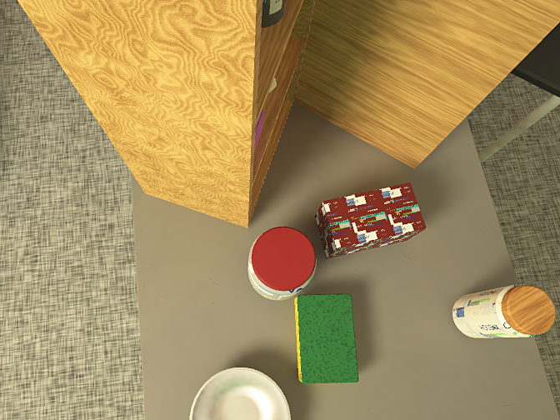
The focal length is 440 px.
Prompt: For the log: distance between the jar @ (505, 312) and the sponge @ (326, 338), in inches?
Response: 8.5 inches

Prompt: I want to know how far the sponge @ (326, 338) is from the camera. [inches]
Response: 23.3 inches

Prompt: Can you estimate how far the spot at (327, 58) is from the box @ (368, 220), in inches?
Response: 8.9 inches

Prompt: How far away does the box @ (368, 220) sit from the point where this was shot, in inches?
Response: 23.7 inches

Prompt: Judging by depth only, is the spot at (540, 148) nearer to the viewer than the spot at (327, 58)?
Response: No

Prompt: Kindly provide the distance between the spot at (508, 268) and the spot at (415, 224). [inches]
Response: 7.4 inches

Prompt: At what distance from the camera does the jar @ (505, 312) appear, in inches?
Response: 20.7 inches

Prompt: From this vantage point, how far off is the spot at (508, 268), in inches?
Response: 26.8 inches

